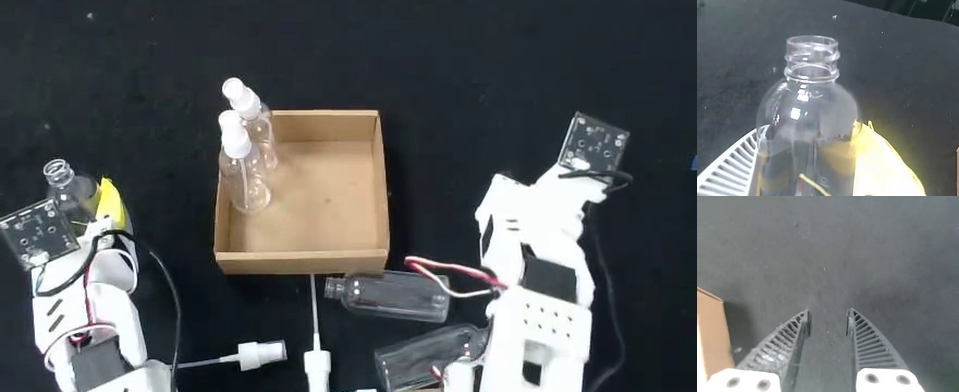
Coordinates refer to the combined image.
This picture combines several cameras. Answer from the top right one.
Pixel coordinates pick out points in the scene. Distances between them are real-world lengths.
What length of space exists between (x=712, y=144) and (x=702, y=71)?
9.7 centimetres

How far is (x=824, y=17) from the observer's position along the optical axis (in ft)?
1.214

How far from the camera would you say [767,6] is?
371mm

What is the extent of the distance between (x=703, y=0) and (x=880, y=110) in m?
0.306

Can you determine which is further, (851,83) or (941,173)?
(851,83)

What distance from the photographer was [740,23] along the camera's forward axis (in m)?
0.335

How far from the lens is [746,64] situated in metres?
0.284

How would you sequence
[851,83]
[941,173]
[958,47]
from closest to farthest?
[941,173]
[851,83]
[958,47]

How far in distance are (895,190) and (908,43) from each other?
0.981ft

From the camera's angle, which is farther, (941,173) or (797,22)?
(797,22)

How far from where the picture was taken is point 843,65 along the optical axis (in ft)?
0.995

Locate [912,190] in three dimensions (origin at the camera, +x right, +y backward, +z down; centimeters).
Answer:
(2.7, -8.5, 3.0)

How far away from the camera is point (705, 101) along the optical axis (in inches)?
9.54

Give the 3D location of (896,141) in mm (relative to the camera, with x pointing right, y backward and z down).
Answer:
(63, -240, 40)

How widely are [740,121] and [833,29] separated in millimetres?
192

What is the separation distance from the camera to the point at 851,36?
1.134ft

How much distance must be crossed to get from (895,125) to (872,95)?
41 mm

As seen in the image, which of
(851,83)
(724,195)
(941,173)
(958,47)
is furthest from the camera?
(958,47)

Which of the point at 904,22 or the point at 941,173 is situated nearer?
the point at 941,173

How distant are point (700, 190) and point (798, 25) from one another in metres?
0.300

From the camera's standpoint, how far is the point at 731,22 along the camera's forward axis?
0.333 metres

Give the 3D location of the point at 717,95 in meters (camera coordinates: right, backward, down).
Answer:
(-0.113, -0.249, -0.002)

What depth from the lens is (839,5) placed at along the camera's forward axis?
0.399m
